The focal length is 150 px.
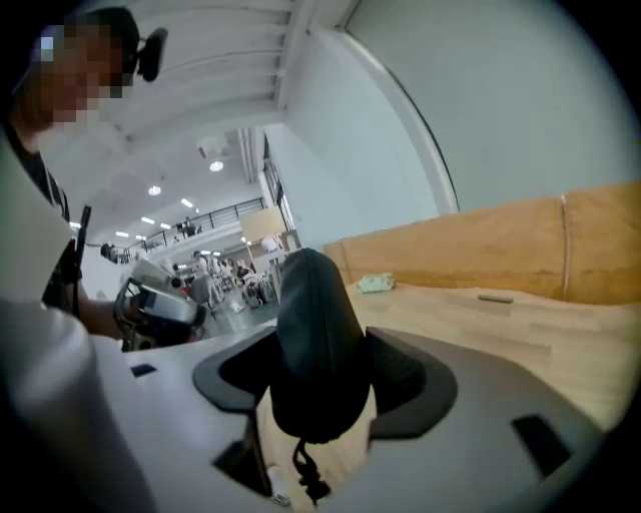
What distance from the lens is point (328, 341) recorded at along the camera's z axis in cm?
8.6

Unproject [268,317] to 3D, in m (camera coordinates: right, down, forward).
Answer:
(-0.694, 0.874, 1.875)

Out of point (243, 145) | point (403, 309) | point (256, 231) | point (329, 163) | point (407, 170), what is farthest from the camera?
point (243, 145)

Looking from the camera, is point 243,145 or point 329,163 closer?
point 329,163

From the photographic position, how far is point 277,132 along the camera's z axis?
6.160 feet

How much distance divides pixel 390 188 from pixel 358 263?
543mm

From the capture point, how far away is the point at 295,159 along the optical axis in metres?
1.653

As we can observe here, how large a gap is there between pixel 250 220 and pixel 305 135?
2287mm

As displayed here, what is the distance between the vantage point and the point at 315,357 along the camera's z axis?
0.266ft

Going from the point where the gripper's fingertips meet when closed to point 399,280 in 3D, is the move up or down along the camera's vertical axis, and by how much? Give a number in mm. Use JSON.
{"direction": "down", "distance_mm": 94}

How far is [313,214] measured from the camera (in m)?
1.708

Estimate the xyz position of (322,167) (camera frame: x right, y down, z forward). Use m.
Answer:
(0.013, -0.736, 1.213)

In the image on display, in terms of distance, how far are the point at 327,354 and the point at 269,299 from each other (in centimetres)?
260.9

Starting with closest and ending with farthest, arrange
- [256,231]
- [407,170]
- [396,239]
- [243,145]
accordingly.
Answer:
[407,170], [396,239], [256,231], [243,145]

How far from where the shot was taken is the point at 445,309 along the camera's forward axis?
373 millimetres

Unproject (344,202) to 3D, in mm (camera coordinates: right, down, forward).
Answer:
(179, -376, 1108)

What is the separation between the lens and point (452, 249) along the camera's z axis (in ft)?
1.470

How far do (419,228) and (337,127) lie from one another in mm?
849

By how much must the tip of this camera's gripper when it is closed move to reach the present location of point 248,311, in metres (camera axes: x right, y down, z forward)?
(-1.168, 0.915, 2.136)

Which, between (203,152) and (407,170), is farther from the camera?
(203,152)

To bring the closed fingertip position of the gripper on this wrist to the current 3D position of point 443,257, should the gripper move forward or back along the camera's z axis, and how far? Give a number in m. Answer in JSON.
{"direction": "forward", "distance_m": 0.381}

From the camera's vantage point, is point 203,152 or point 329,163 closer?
point 329,163

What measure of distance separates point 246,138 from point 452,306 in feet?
17.404

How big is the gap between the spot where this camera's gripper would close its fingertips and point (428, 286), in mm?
680

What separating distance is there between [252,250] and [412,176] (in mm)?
3276

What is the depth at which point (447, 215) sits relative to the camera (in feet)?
1.440

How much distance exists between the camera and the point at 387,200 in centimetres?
73.0
